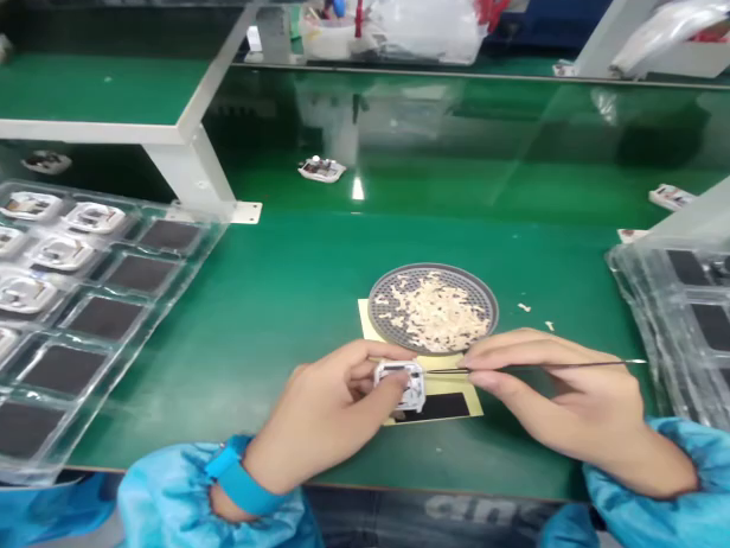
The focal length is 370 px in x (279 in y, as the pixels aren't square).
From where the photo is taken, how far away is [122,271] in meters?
0.328

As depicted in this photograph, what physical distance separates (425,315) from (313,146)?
2.076 feet

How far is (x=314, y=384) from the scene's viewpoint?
236 millimetres

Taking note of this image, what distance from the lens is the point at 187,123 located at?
290mm

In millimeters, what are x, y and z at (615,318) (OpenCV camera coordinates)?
(240, 57, 359)

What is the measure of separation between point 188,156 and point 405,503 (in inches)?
20.57

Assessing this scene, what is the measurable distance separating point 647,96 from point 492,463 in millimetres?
792

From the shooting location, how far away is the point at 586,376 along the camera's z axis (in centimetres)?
20.3

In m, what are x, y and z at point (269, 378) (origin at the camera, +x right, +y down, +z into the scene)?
(-0.081, 0.117, 0.302)

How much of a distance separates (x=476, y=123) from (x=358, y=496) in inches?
33.95

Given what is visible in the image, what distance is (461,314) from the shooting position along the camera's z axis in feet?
1.106

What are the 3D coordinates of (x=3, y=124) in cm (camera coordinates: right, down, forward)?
(-26.8, -14.6, 27.3)

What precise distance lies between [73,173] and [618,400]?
89.6 cm

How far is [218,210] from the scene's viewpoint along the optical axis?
36.1 cm

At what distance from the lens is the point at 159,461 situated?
233 millimetres

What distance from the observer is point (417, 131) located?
0.789 m

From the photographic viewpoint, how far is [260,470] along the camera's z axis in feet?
0.696
